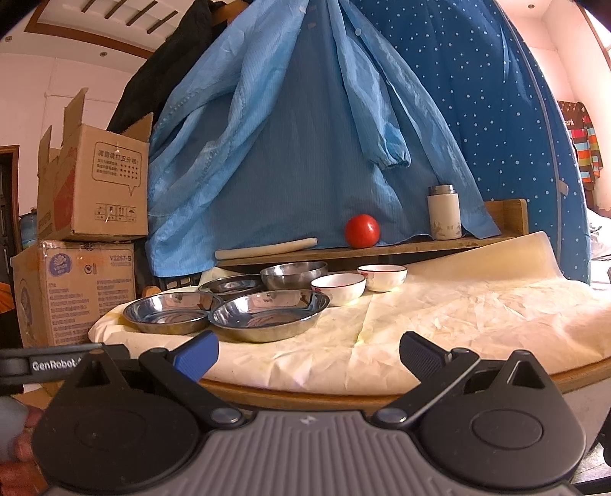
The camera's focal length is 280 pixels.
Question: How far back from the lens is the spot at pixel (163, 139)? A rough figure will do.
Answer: About 0.50 m.

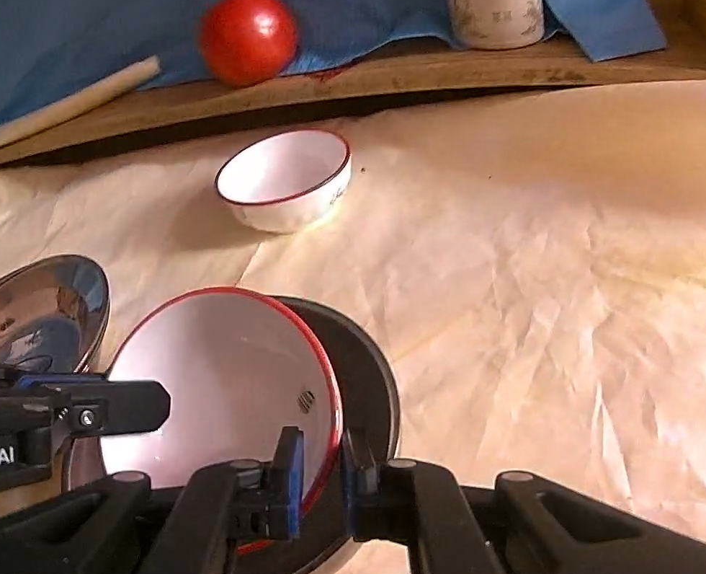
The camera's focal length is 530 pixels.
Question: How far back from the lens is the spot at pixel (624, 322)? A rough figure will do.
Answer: About 0.22 m.

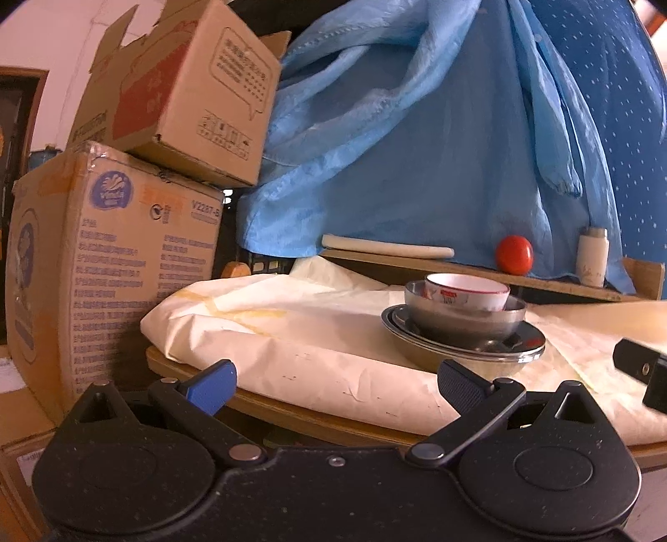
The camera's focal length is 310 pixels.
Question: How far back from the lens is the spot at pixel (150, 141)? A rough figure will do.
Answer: About 0.21 m.

